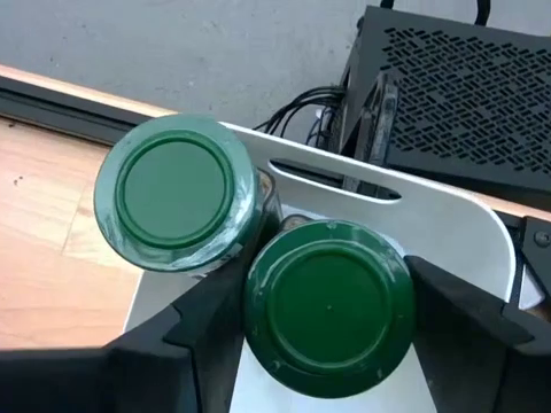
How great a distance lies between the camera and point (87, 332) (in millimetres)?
203

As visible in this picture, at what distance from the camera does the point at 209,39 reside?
116.4 centimetres

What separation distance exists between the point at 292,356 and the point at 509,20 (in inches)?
58.62

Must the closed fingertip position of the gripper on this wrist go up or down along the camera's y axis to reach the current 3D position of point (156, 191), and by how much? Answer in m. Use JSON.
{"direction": "up", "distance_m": 0.023}

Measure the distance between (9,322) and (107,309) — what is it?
0.051 m

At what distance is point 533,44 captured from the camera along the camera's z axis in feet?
1.792

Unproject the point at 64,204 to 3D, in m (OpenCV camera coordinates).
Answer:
(-0.119, -0.001, 0.214)

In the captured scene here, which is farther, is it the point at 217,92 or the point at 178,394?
the point at 217,92

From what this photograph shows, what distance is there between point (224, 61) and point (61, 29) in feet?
1.672

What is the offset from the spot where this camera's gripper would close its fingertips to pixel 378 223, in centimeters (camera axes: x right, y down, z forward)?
(3.5, -1.0, 7.2)

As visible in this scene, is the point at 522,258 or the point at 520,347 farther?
the point at 522,258

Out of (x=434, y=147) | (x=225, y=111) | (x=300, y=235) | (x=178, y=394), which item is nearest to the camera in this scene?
(x=178, y=394)

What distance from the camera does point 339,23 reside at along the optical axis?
46.45 inches

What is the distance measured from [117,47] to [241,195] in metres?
1.254

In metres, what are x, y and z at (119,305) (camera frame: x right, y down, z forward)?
(-0.084, 0.054, 0.205)

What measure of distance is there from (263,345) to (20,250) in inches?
7.12

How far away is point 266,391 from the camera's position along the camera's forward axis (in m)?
0.194

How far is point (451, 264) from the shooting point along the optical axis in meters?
0.166

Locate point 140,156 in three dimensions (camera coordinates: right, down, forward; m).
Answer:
(-0.037, -0.014, 0.104)

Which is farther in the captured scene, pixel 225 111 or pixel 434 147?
pixel 225 111

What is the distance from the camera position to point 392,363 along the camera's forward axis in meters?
0.090

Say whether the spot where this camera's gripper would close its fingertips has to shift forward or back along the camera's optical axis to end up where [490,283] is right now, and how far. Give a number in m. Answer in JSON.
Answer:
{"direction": "forward", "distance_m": 0.035}

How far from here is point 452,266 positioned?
16.6 centimetres

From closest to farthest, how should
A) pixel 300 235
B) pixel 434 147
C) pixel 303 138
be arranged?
pixel 300 235 → pixel 434 147 → pixel 303 138

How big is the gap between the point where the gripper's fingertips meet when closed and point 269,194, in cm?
3.2

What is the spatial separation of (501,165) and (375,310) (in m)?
0.519

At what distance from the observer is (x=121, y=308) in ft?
0.673
